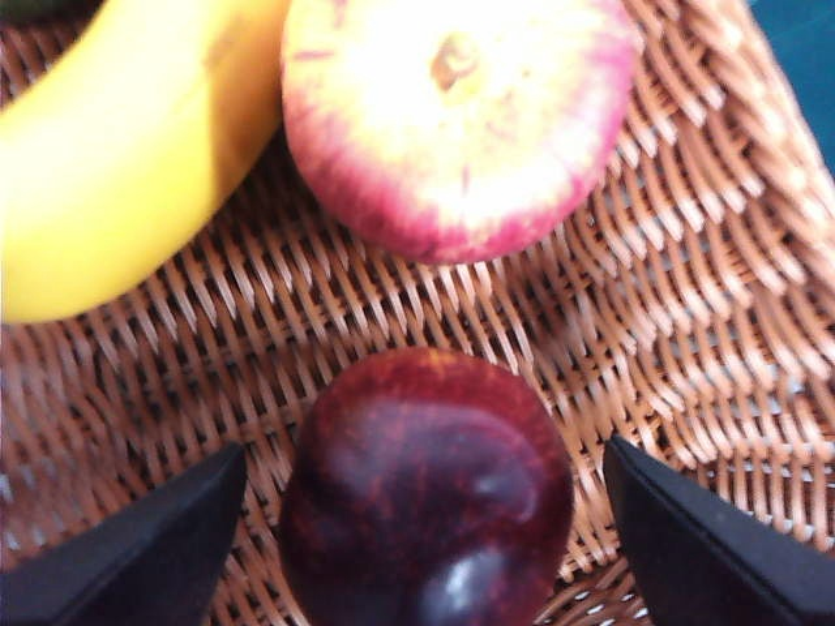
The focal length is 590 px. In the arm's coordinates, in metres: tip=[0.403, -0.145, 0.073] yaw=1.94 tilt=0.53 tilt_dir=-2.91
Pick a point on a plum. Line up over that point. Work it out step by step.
Plum: pixel (427, 489)
Where the gripper would land: (432, 456)
Offset right in the image ~ -0.003 m
Offset up in the image ~ -0.003 m
Image right, in the arm's axes = (cos(yaw), sin(yaw)) = (cos(1.94), sin(1.94)) = (-0.361, 0.933)
Image up, in the arm's axes = (-sin(yaw), cos(yaw)) = (-0.933, -0.361)
Move = offset right * image right + offset up * image up = -0.003 * (-0.361, 0.933) + (-0.003) * (-0.933, -0.361) = (0.004, -0.002) m
Target = tip + move = (0.403, -0.145) + (0.004, -0.002) = (0.407, -0.147) m
Distance to move = sqrt(0.004**2 + (-0.002)**2) = 0.004 m
Lined up before the move (within 0.02 m)? 0.004 < 0.02, so yes
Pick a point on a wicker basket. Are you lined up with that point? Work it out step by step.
Wicker basket: pixel (679, 300)
Where the gripper would land: (432, 456)
Offset right in the image ~ 0.063 m
Offset up in the image ~ 0.037 m
Image right, in the arm's axes = (cos(yaw), sin(yaw)) = (cos(1.94), sin(1.94)) = (-0.361, 0.933)
Image up, in the arm's axes = (-sin(yaw), cos(yaw)) = (-0.933, -0.361)
Move = offset right * image right + offset up * image up = 0.063 * (-0.361, 0.933) + 0.037 * (-0.933, -0.361) = (-0.057, 0.045) m
Target = tip + move = (0.403, -0.145) + (-0.057, 0.045) = (0.346, -0.100) m
Distance to move = sqrt((-0.057)**2 + 0.045**2) = 0.073 m
Lined up (within 0.02 m)? 0.073 >= 0.02, so no
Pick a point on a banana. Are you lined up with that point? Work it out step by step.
Banana: pixel (124, 157)
Where the gripper would land: (432, 456)
Offset right in the image ~ -0.057 m
Offset up in the image ~ 0.055 m
Image right, in the arm's axes = (cos(yaw), sin(yaw)) = (cos(1.94), sin(1.94)) = (-0.361, 0.933)
Image up, in the arm's axes = (-sin(yaw), cos(yaw)) = (-0.933, -0.361)
Move = offset right * image right + offset up * image up = -0.057 * (-0.361, 0.933) + 0.055 * (-0.933, -0.361) = (-0.031, -0.073) m
Target = tip + move = (0.403, -0.145) + (-0.031, -0.073) = (0.372, -0.218) m
Distance to move = sqrt((-0.031)**2 + (-0.073)**2) = 0.079 m
Lined up (within 0.02 m)? 0.079 >= 0.02, so no
